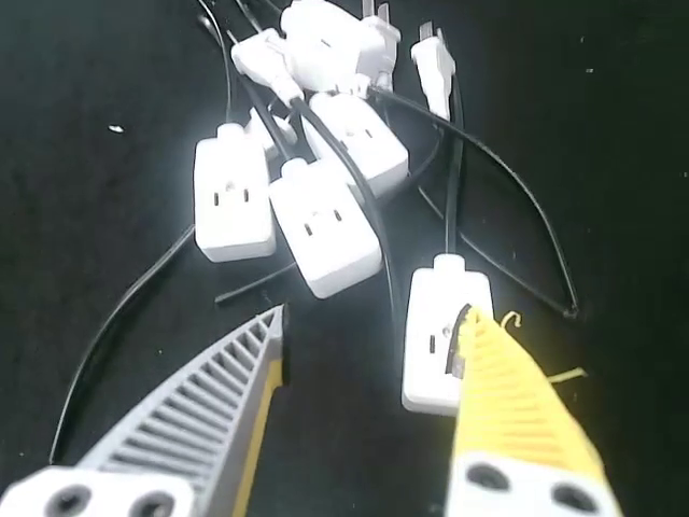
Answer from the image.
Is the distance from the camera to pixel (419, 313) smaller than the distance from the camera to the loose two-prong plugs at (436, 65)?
yes
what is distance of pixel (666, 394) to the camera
17.1 cm
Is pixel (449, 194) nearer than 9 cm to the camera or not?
no
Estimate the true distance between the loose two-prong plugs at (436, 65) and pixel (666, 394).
16.2 cm
